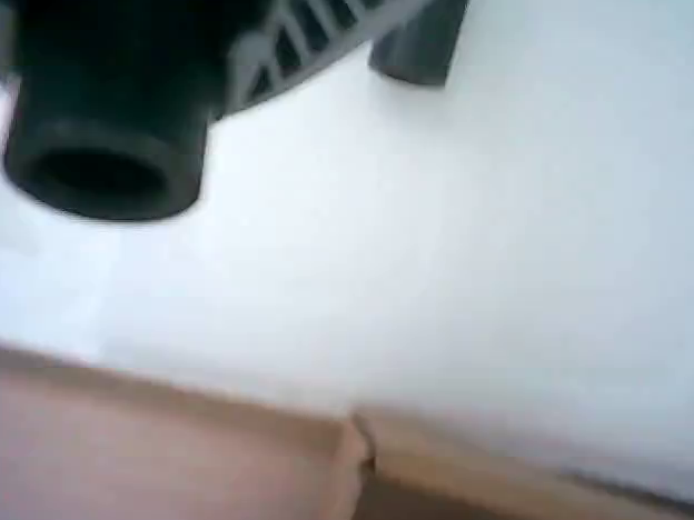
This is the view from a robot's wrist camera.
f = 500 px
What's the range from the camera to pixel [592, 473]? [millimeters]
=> 261 mm.
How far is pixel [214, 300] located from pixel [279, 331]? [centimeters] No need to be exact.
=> 4 cm.
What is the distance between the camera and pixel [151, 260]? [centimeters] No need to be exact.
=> 26 cm.
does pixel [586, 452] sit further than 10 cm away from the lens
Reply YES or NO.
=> YES.
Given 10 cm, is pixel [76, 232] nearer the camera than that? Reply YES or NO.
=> NO.
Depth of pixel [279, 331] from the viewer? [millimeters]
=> 257 mm.
